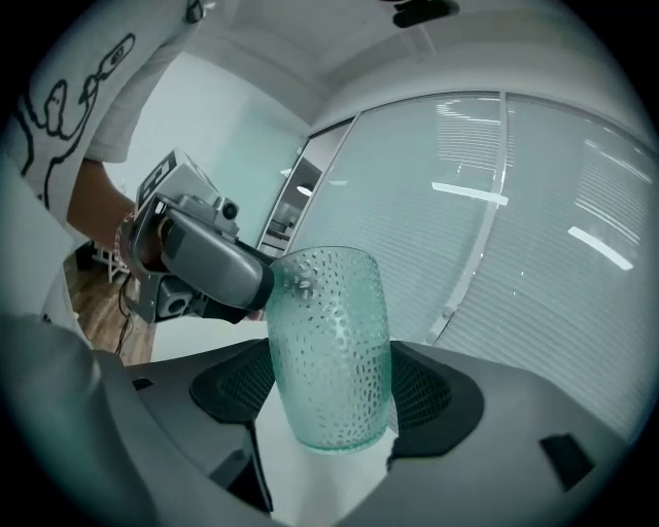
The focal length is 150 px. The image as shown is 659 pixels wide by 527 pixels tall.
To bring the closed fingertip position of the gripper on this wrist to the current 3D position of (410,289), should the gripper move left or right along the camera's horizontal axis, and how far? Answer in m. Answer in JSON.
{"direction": "right", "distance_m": 0.298}

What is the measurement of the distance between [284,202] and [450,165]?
73.27 inches

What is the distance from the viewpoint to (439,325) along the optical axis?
0.415m

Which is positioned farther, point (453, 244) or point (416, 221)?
point (416, 221)

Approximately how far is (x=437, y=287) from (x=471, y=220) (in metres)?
0.268

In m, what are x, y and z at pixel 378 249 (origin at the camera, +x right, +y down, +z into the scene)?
(0.208, -0.063, 0.667)

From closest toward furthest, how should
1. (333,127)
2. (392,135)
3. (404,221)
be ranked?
1. (404,221)
2. (392,135)
3. (333,127)

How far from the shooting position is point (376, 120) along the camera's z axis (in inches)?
34.22

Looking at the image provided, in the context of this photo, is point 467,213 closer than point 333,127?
Yes

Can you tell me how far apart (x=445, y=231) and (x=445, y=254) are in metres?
0.090

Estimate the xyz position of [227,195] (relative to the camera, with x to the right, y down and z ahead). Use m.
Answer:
(-1.177, -0.783, 1.494)

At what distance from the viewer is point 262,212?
181.7cm

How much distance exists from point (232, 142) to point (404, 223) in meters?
1.924

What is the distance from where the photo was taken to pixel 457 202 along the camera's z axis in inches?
18.41

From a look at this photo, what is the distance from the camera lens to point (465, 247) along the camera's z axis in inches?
16.81

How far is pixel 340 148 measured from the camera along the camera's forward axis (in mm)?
1071

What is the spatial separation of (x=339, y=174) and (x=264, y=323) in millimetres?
1018

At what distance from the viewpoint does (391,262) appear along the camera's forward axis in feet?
2.000

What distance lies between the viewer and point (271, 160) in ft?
5.240

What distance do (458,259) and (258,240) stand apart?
2.051m

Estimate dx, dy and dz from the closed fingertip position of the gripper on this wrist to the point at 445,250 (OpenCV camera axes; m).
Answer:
(0.408, -0.100, 0.369)

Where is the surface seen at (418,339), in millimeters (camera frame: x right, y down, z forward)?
(301, 259, 466)

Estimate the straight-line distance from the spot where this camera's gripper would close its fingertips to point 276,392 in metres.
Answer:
0.429

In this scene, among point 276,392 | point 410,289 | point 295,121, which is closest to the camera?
point 276,392

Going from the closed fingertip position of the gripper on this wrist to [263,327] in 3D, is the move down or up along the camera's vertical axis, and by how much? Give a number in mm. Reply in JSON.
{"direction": "down", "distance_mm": 213}

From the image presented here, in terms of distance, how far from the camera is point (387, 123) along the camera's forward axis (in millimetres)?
792
